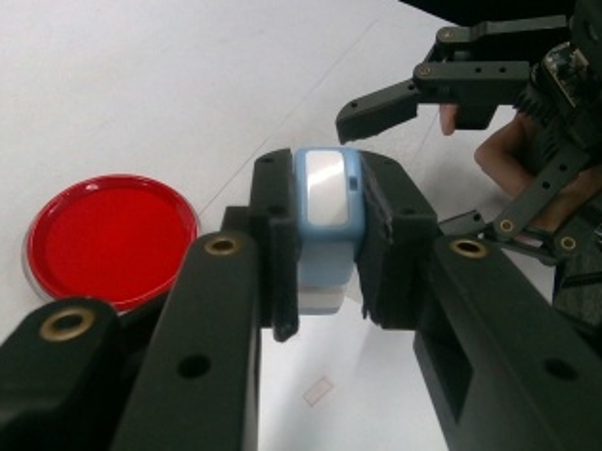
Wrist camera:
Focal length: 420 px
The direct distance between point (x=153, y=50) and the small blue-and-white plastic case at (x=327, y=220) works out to 26 centimeters.
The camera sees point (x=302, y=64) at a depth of 33 centimeters.
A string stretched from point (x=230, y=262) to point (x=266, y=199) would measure 2 centimeters.
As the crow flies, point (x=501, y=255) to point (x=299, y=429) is 13 centimeters.
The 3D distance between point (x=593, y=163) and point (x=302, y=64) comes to 22 centimeters.
